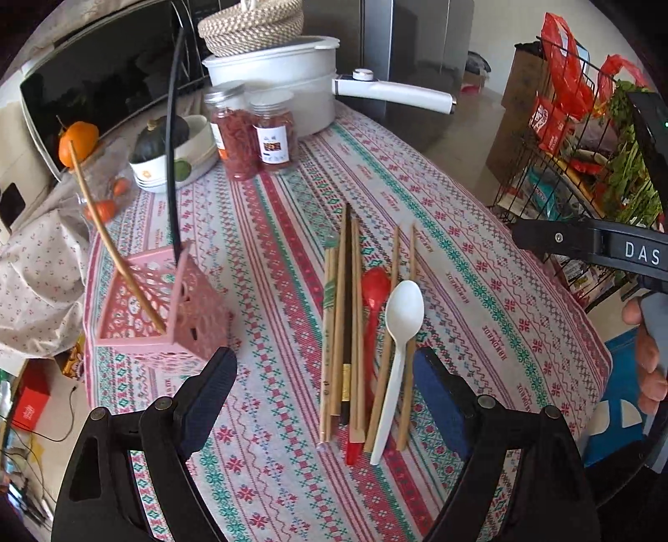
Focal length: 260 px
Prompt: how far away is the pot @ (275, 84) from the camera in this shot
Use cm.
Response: 28.7 cm

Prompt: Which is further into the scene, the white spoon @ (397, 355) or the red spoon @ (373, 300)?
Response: the red spoon

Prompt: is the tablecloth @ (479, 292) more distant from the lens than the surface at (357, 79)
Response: nope

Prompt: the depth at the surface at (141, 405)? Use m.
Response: 0.188 m

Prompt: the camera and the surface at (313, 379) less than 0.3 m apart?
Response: yep

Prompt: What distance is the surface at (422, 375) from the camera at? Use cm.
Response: 9.8 cm

